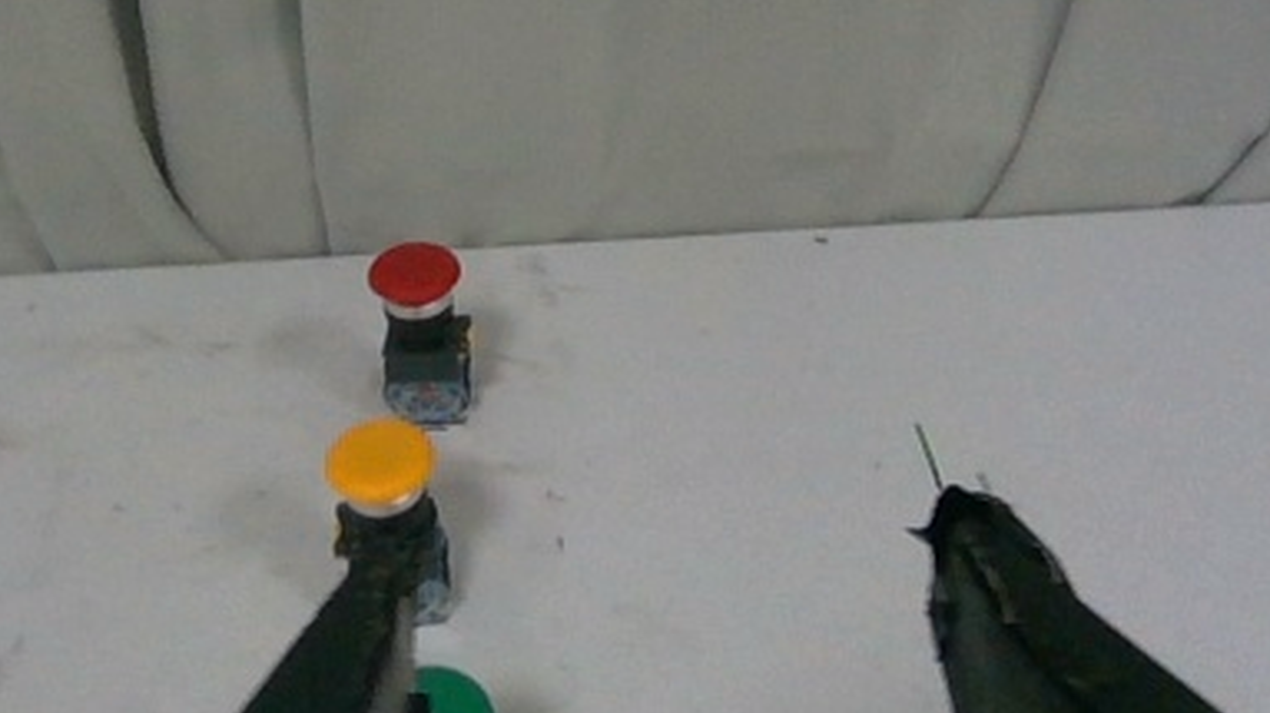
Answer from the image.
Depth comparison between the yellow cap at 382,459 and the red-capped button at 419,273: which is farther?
the red-capped button
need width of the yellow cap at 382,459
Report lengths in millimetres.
37 millimetres
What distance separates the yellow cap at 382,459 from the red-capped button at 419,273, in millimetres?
108 millimetres
